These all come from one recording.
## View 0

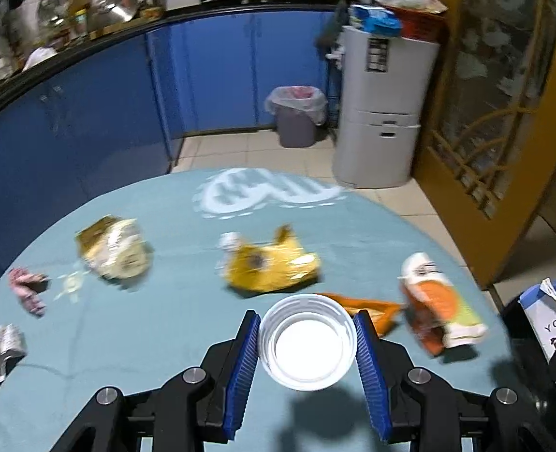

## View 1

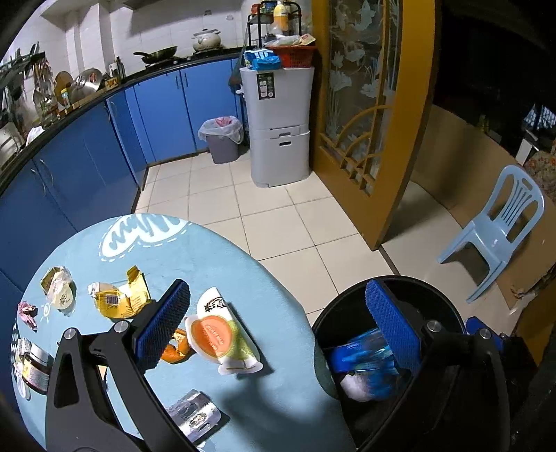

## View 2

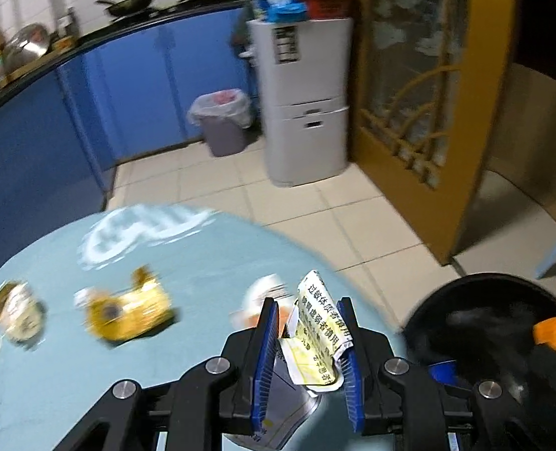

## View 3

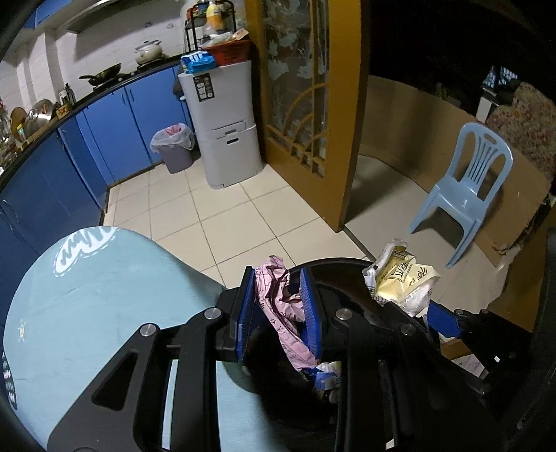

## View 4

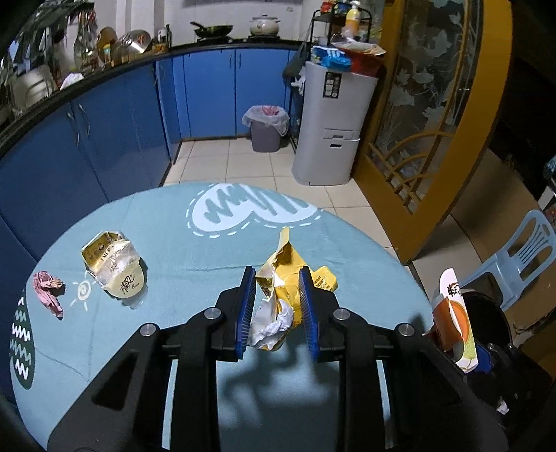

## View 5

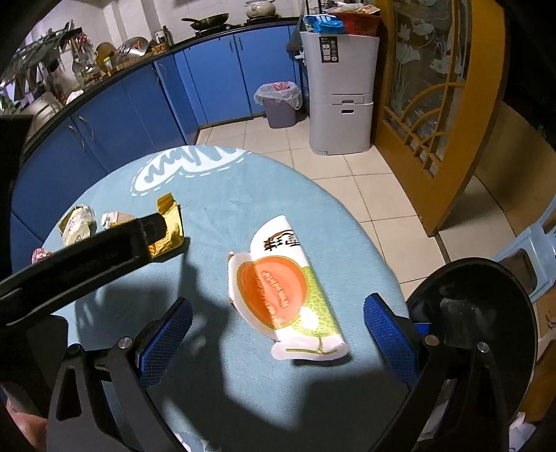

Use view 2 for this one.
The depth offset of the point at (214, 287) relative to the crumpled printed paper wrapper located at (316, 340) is 0.146 metres.
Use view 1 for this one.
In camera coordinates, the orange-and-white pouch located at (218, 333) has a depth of 0.151 metres.
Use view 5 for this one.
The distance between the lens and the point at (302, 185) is 0.181 metres.
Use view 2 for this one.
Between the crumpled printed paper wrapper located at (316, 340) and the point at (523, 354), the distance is 0.317 metres.
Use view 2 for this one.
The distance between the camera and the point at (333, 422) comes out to 0.157 metres.
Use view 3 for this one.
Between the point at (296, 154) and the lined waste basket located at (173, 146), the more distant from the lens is the lined waste basket located at (173, 146).
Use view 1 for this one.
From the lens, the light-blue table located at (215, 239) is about 0.260 metres away.
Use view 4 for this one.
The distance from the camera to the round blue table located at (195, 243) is 0.211 metres.
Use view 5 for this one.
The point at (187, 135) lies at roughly 1.316 metres from the camera.
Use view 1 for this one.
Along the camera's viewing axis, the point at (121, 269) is 0.225 metres out.
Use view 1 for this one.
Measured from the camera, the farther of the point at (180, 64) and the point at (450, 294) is the point at (180, 64).
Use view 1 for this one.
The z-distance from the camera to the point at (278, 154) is 1.163 metres.
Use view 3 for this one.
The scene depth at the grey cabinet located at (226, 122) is 1.001 metres.
